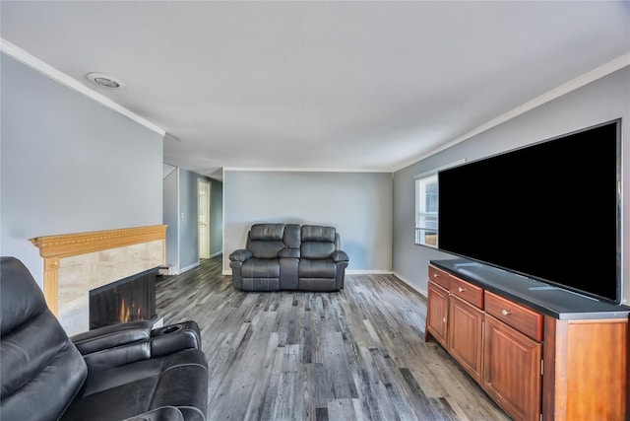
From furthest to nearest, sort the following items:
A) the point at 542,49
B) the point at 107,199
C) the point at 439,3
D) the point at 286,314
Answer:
the point at 286,314
the point at 107,199
the point at 542,49
the point at 439,3

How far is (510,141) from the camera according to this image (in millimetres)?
2254

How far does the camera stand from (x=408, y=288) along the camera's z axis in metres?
4.30

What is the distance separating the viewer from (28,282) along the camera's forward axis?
119cm

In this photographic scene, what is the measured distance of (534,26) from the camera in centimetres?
119

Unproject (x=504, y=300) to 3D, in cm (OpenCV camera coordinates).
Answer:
(119, 56, 157)

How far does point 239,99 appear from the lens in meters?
2.00

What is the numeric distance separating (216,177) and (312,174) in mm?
2988

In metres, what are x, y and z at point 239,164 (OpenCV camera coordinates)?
(-1.45, -0.89, 4.78)

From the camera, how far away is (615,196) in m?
1.18

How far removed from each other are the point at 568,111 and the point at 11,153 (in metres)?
3.55

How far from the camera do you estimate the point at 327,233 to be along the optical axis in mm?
4801

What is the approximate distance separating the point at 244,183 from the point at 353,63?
13.3ft

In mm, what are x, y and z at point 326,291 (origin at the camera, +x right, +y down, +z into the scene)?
(189, 1349, 4156)

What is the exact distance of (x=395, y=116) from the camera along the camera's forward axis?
2340 mm

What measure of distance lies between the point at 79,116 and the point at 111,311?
159 cm

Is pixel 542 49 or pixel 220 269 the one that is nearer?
pixel 542 49

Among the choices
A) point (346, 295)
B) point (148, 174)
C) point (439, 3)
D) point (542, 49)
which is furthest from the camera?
point (346, 295)

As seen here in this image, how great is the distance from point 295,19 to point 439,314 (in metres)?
2.52

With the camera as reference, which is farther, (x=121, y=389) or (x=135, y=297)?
(x=135, y=297)

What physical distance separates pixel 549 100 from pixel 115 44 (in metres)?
2.89

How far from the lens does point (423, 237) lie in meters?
4.06
